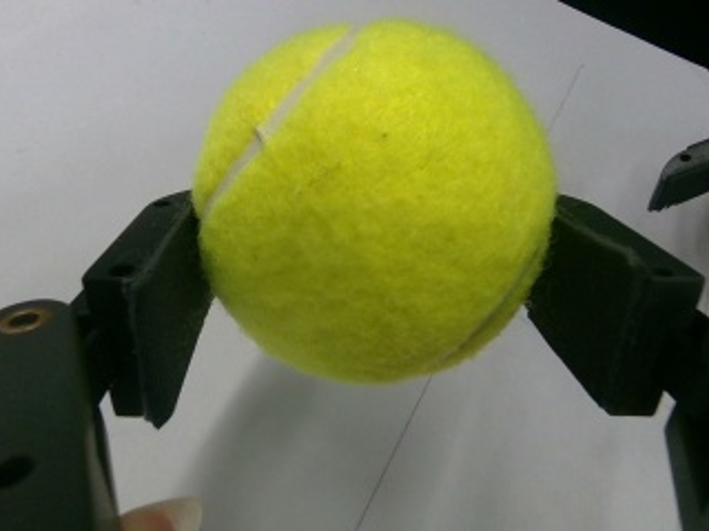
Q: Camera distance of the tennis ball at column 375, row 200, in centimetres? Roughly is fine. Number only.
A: 7
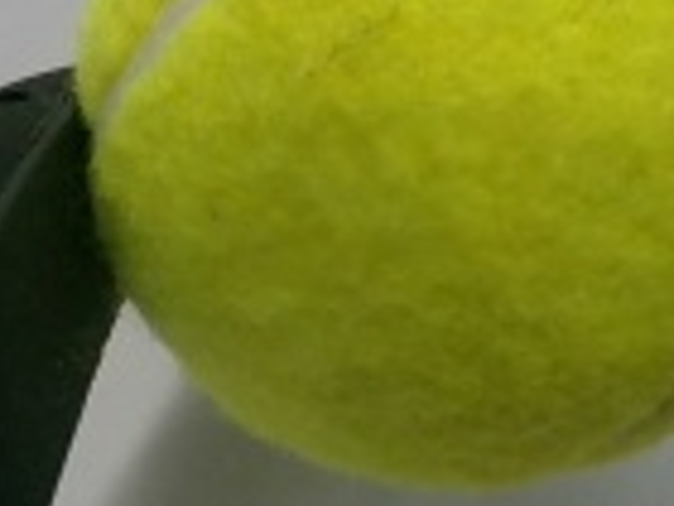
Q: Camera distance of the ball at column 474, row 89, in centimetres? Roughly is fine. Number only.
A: 7
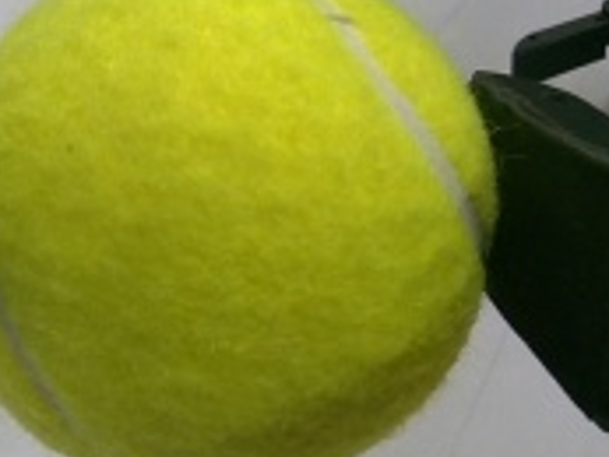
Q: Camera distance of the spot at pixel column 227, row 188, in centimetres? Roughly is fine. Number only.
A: 7
